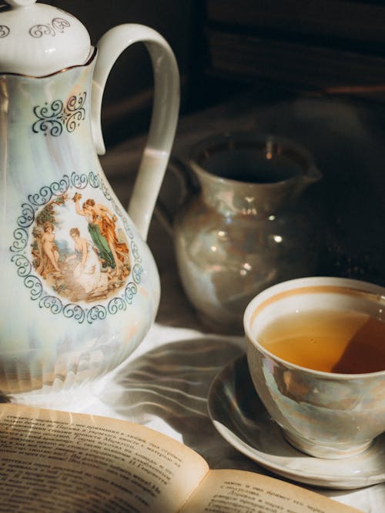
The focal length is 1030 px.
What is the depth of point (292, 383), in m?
0.520
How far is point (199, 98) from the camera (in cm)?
80.4
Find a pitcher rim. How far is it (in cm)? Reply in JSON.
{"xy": [261, 138], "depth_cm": 66.7}
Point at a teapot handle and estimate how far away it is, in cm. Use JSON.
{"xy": [159, 111], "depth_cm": 60.7}
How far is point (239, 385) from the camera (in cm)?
59.8
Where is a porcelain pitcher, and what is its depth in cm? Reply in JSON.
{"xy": [244, 223], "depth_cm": 62.7}
